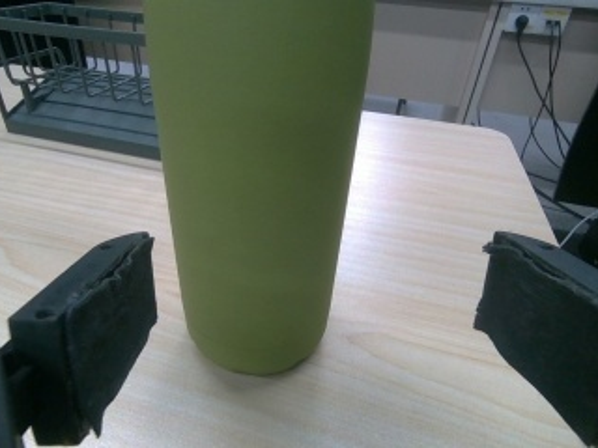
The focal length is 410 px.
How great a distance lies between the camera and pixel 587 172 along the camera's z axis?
1.244 metres

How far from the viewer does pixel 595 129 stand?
1.177 metres

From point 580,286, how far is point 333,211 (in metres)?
0.083

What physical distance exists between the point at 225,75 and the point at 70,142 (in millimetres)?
327

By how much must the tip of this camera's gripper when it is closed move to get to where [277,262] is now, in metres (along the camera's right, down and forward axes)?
(-0.011, 0.007, 0.033)

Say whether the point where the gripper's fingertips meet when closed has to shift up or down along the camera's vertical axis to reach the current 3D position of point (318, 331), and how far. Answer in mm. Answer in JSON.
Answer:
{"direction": "down", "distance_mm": 43}

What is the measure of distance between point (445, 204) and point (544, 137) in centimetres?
162.5

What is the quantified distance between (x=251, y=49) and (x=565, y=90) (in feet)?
5.321

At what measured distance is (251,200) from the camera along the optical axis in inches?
5.09

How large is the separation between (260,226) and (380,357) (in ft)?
0.345

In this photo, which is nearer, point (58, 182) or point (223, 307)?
point (223, 307)

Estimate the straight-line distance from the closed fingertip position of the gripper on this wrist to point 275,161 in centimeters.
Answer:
2.9

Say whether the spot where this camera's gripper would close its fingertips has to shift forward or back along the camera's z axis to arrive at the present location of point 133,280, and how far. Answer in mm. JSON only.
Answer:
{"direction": "back", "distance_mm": 28}

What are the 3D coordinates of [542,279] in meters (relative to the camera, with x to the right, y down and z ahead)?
(0.046, 0.011, 0.079)

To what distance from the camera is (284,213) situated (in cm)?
13.4

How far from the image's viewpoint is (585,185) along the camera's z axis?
4.148ft

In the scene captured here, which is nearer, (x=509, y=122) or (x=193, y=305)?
(x=193, y=305)

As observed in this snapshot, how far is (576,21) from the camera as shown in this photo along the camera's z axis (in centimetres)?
128.2

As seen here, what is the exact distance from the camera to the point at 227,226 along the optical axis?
136mm

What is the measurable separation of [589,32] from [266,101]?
5.209 ft

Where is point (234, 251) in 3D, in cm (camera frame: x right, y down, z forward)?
(-2.3, 0.9, 14.2)

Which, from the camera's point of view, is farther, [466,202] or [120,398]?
[466,202]

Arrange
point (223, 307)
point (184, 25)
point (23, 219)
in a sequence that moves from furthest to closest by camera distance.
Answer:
point (23, 219), point (223, 307), point (184, 25)

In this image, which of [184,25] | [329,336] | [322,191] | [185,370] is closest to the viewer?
[184,25]

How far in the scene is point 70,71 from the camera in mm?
419

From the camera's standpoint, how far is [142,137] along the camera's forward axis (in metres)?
0.356

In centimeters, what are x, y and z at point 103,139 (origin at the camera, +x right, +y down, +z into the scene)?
(-17.6, -7.7, 35.7)
